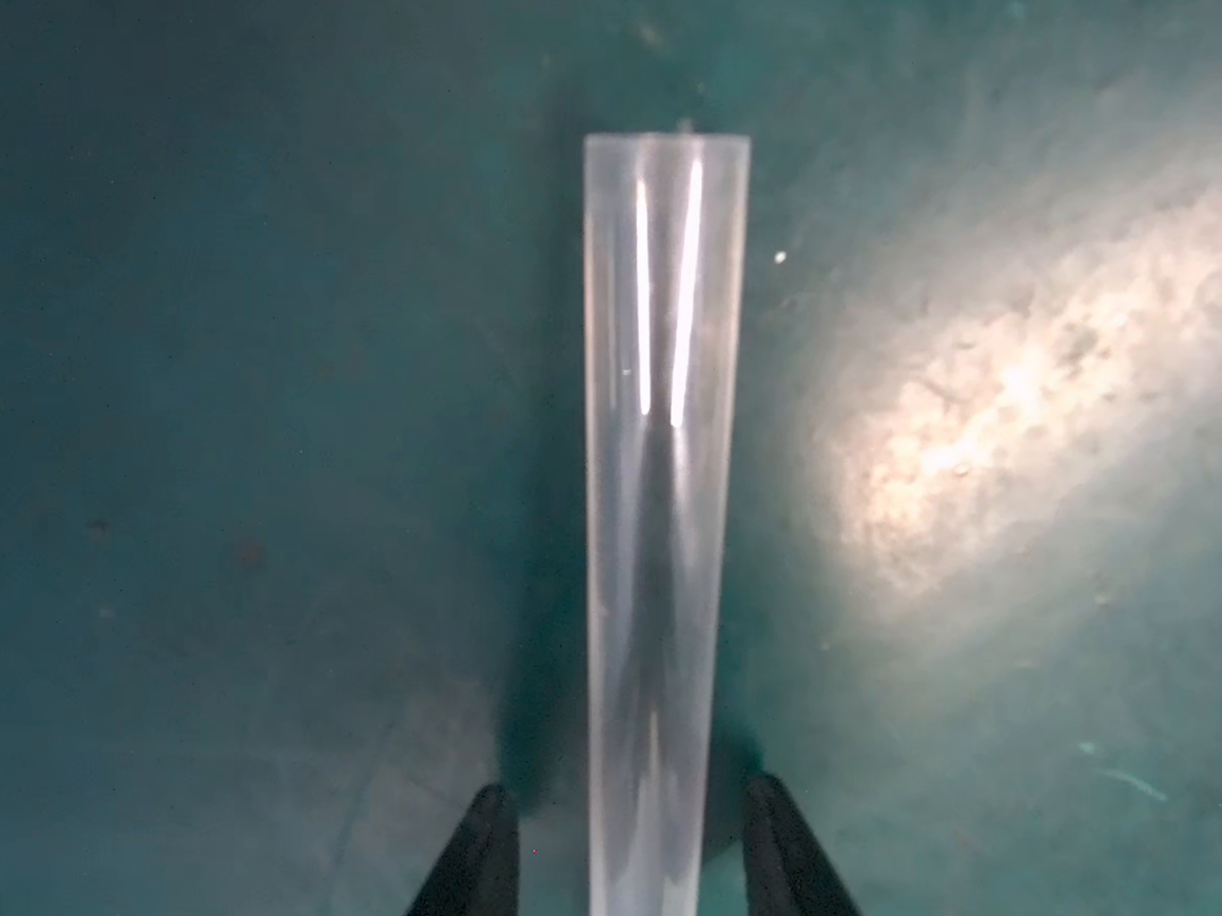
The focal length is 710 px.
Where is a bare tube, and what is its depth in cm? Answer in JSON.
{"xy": [663, 294], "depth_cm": 7.3}
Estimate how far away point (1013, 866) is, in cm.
10.0
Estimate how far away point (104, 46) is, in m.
0.07
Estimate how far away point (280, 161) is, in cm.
7.4
